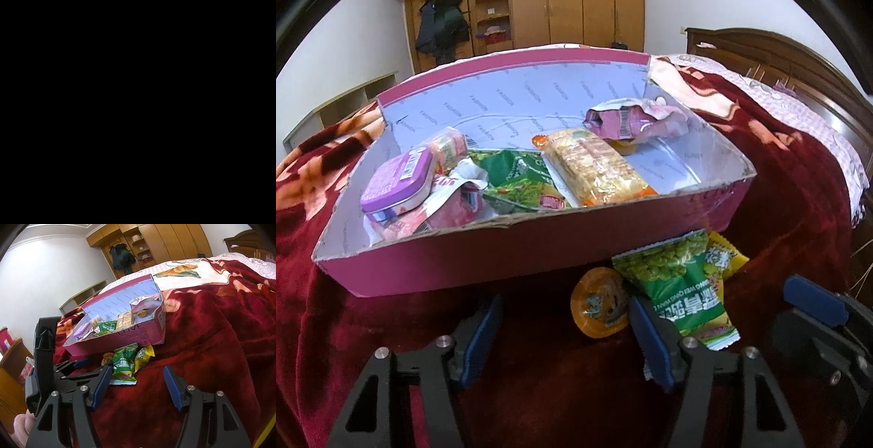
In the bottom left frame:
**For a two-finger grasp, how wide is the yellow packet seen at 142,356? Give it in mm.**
22 millimeters

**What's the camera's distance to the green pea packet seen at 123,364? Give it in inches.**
6.3 inches

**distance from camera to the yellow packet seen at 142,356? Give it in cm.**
16.2 centimeters

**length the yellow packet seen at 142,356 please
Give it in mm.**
41 millimeters

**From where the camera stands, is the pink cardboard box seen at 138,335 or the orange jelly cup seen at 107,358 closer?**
the pink cardboard box

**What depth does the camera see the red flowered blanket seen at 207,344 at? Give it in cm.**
11.2 centimeters

